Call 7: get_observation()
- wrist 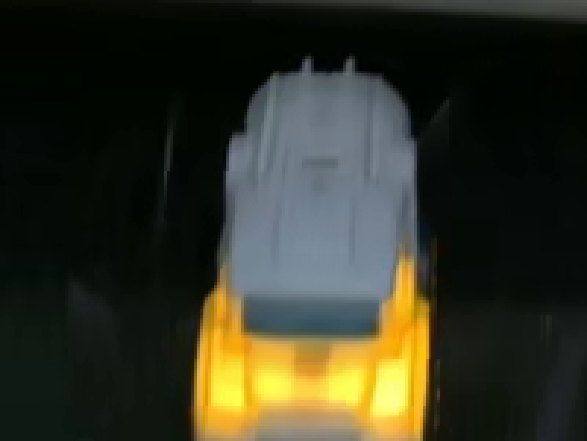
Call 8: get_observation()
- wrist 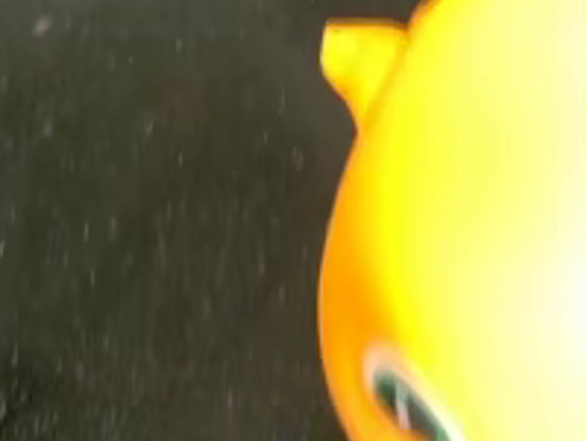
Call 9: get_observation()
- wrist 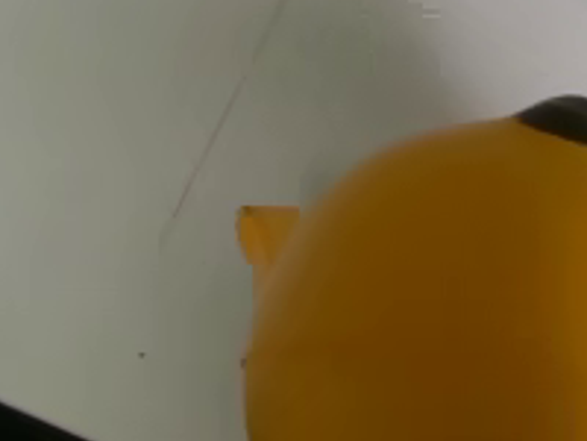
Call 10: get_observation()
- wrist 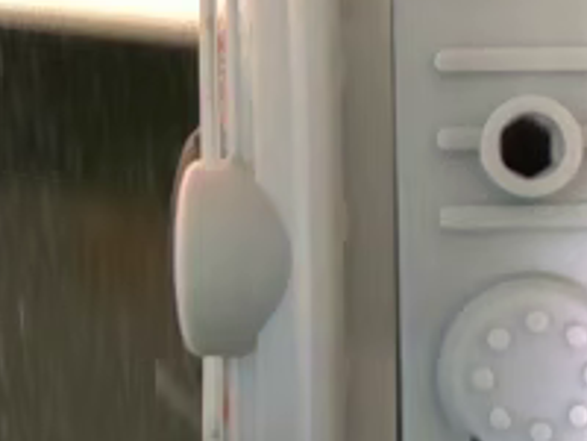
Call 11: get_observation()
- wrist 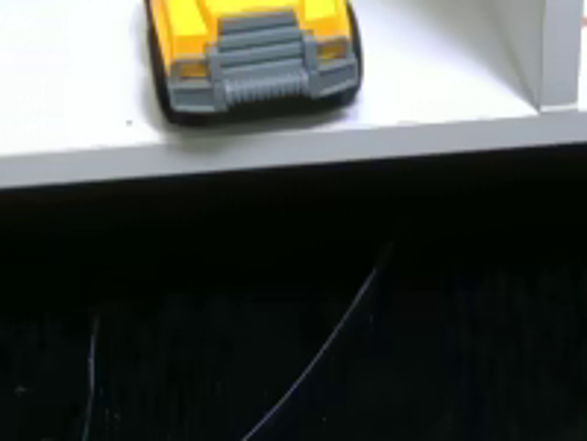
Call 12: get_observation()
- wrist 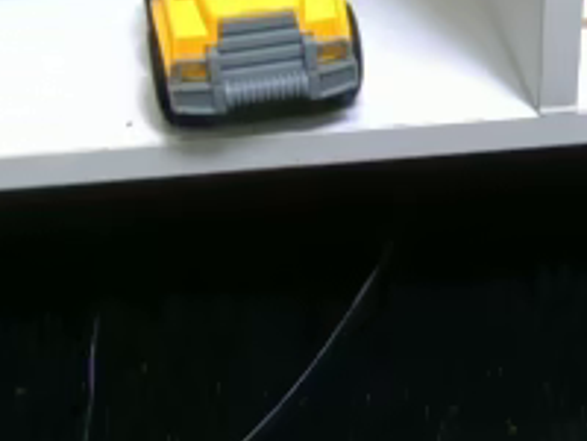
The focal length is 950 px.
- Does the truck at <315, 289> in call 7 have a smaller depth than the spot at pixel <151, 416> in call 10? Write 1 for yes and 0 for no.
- 1
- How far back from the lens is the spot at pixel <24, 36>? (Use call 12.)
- 37.3 cm
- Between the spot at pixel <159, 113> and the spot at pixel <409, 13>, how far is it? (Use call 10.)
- 22.2 cm
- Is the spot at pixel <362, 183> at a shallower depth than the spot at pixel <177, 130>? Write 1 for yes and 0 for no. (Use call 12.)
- 0
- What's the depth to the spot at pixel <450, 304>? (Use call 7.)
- 30.0 cm
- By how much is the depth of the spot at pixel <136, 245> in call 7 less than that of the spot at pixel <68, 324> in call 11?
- 5.7 cm
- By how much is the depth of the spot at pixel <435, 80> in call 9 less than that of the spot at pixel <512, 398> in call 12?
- 10.5 cm
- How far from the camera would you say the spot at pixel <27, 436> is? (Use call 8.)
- 22.1 cm
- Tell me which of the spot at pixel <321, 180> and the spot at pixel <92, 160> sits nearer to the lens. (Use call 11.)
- the spot at pixel <92, 160>
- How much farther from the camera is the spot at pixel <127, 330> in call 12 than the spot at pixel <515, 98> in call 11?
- 8.4 cm
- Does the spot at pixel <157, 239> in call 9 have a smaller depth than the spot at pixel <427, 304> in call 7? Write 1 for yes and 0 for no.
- 1
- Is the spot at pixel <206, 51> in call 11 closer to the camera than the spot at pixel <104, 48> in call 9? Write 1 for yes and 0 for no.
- 0
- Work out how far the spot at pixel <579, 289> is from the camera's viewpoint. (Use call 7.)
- 30.2 cm
